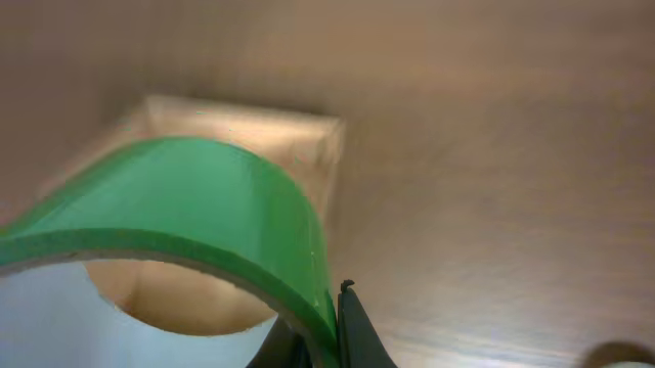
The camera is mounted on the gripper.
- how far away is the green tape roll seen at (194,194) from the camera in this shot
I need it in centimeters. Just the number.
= 7.4
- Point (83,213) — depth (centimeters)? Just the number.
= 6.3
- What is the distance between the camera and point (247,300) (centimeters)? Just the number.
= 33.0
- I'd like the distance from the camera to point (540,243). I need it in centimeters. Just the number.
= 31.7
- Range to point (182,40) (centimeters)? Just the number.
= 36.1
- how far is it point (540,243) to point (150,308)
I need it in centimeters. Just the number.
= 39.0
